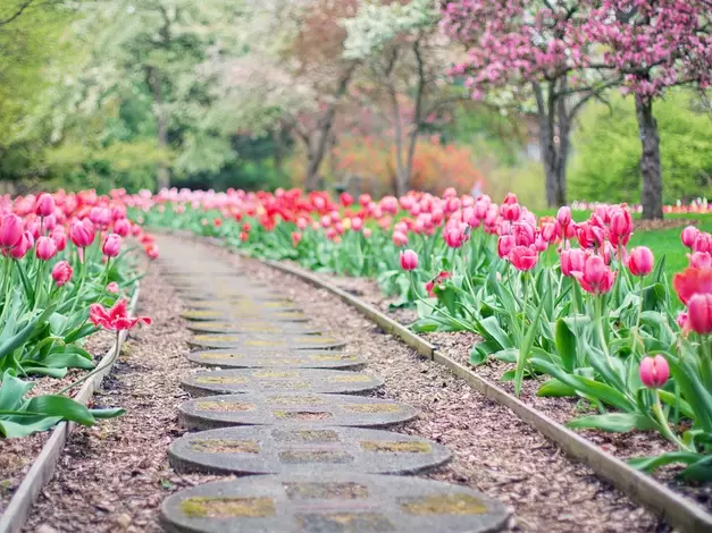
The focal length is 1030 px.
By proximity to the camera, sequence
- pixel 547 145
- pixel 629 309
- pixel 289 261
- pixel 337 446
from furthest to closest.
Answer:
pixel 547 145 → pixel 289 261 → pixel 629 309 → pixel 337 446

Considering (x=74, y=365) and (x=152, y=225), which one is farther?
(x=152, y=225)

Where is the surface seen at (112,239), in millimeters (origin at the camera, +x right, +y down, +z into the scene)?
(-1642, -180, 6979)

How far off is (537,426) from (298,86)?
26361 mm

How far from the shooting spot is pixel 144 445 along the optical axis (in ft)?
16.5

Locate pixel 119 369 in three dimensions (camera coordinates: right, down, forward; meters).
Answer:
(-1.61, 0.70, 7.05)

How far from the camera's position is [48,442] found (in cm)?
442

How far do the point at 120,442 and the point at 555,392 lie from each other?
7.32 feet

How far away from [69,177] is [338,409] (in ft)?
73.0

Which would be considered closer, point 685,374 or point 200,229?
point 685,374

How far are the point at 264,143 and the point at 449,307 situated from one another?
117 ft

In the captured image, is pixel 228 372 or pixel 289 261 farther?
pixel 289 261

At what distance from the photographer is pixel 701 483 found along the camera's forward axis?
3.94 metres

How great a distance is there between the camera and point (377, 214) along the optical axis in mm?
11706

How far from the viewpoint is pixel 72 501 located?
4.10 meters

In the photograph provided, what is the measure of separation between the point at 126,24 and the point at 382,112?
391 inches

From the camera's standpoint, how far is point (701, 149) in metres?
12.2

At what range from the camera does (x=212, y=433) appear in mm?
4983

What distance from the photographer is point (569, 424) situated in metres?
4.66

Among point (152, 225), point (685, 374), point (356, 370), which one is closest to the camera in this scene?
point (685, 374)

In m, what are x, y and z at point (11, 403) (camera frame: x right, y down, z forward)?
(-1.51, 0.60, 4.54)

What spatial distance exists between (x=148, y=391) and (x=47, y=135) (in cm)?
2110

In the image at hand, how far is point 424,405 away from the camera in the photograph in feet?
19.6
